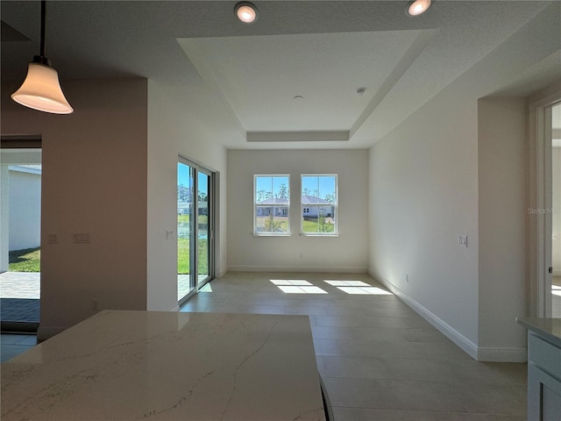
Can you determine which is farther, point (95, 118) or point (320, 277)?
point (320, 277)

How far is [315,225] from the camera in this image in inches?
229

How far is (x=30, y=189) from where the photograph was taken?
288 centimetres

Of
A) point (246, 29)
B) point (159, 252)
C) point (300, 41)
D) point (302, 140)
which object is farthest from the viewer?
point (302, 140)

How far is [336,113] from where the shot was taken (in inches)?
161

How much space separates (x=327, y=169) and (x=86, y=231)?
4.57 meters

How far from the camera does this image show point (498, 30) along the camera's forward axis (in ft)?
6.05

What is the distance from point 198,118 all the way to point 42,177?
201 cm

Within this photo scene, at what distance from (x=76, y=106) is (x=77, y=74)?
0.32 meters

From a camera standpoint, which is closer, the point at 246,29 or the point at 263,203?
the point at 246,29

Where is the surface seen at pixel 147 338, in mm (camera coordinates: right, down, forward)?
(-551, 529, 1026)

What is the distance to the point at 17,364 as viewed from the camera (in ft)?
2.70

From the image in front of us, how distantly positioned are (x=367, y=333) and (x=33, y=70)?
11.6 ft

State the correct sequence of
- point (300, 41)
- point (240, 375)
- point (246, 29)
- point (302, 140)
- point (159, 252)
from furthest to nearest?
1. point (302, 140)
2. point (159, 252)
3. point (300, 41)
4. point (246, 29)
5. point (240, 375)

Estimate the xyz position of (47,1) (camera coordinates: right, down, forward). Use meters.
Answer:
(-1.53, -1.38, 1.63)

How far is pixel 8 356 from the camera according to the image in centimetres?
238

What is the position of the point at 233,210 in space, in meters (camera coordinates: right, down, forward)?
(-1.10, -0.01, 5.82)

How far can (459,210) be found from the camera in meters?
2.60

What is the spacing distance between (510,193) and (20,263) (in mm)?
5494

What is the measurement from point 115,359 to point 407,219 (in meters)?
3.82

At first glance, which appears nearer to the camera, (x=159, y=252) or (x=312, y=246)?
(x=159, y=252)

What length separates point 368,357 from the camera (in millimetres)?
2404

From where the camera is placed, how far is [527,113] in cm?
234
